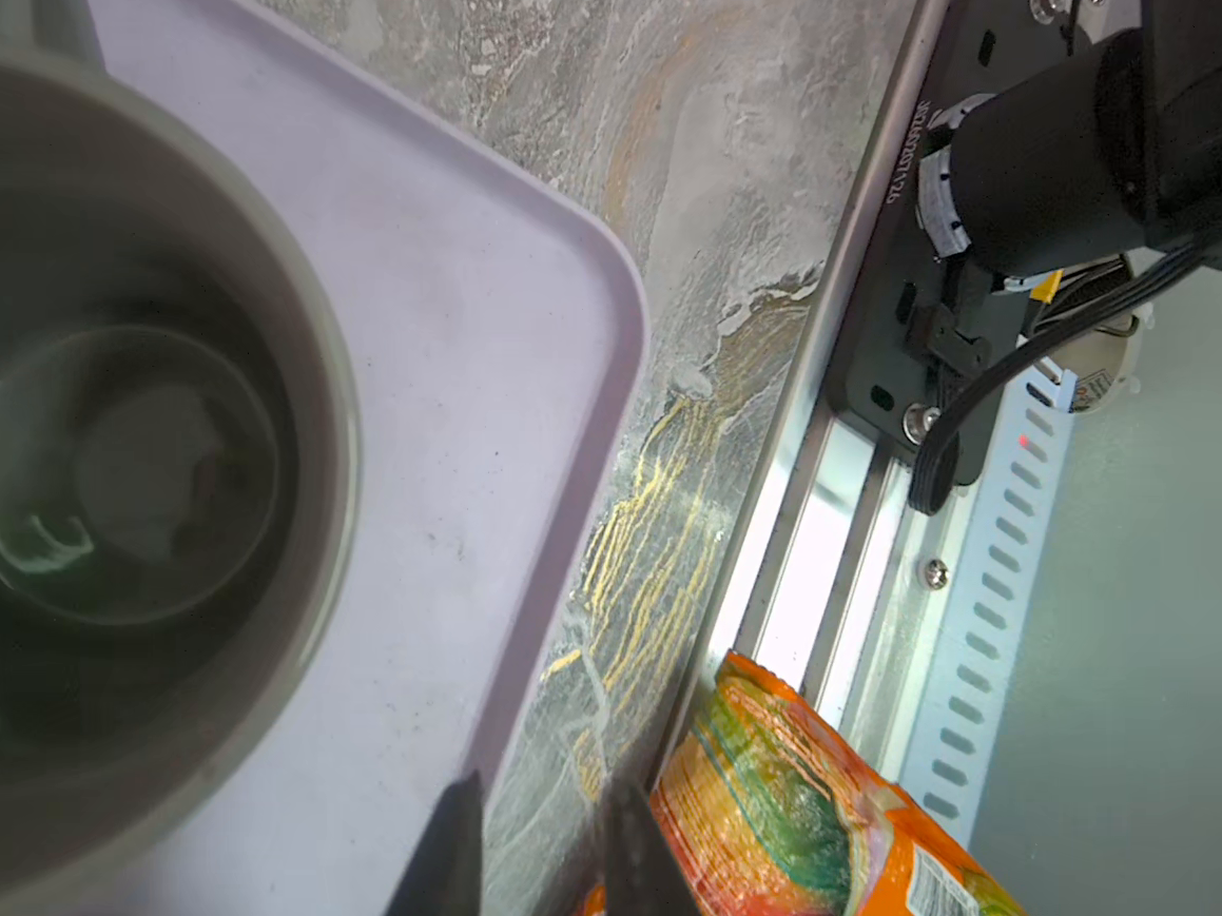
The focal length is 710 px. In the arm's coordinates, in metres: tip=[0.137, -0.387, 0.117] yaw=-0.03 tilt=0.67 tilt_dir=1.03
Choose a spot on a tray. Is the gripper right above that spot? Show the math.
Tray: pixel (485, 288)
Where the gripper would land: (408, 655)
Error right in the picture ≈ 0.020 m
Error up in the picture ≈ 0.096 m
Picture right, in the arm's axes = (cos(yaw), sin(yaw)) = (cos(-0.03), sin(-0.03)) = (1.000, -0.030)
Picture up, in the arm's axes = (-sin(yaw), cos(yaw)) = (0.030, 1.000)
Move = error right · picture right + error up · picture up = 0.020 · (1.000, -0.030) + 0.096 · (0.030, 1.000) = (0.023, 0.095) m
New position = tip + move = (0.137, -0.387) + (0.023, 0.095) = (0.160, -0.292) m
Length of the move = √(0.023² + 0.095²) = 0.098 m
Lined up (within 0.02 m)? 0.098 ≥ 0.02, so no
